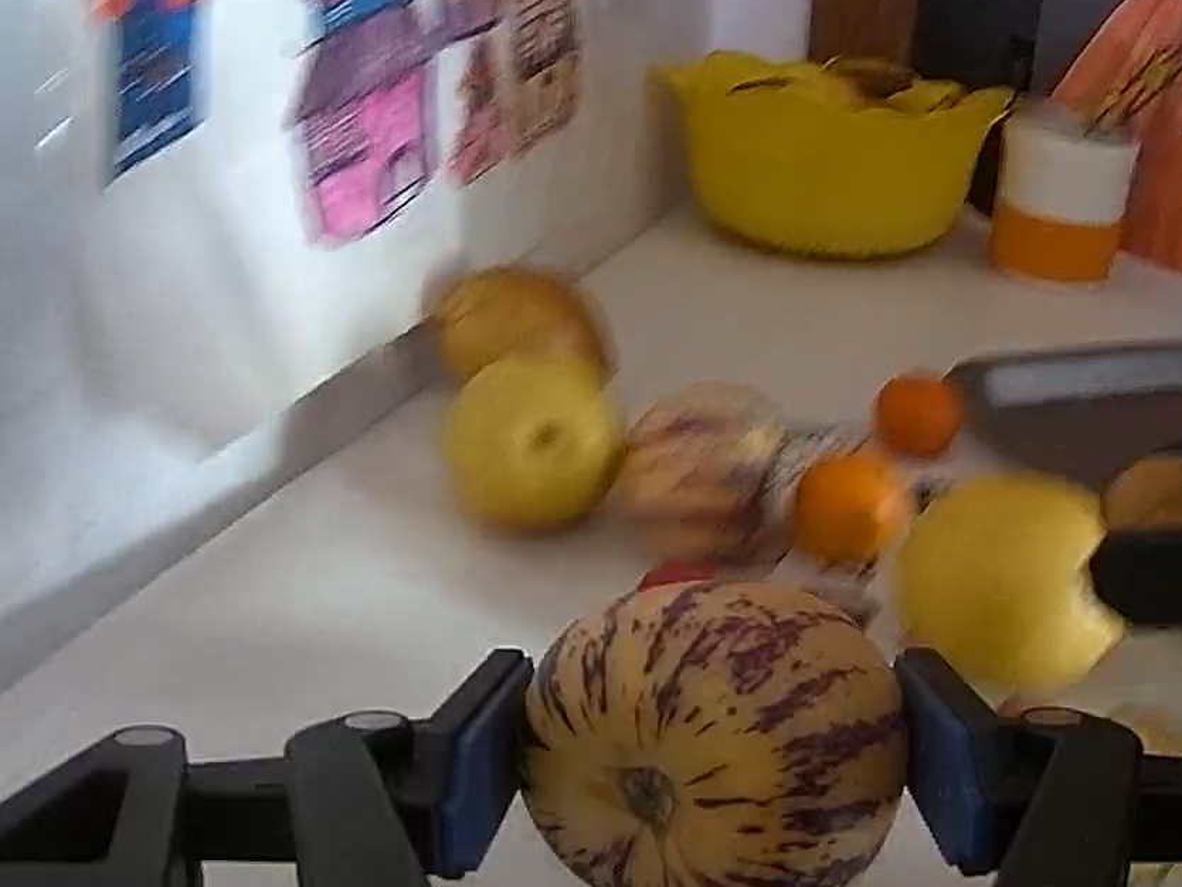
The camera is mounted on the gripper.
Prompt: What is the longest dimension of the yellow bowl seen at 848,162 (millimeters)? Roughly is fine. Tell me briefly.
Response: 158 millimeters or so.

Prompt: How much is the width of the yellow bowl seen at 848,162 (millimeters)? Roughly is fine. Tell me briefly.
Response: About 103 millimeters across.

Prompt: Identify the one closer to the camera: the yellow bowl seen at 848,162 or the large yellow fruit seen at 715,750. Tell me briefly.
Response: The large yellow fruit, I think.

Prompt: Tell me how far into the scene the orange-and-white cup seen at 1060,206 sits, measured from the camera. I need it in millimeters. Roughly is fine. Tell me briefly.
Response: Around 547 millimeters.

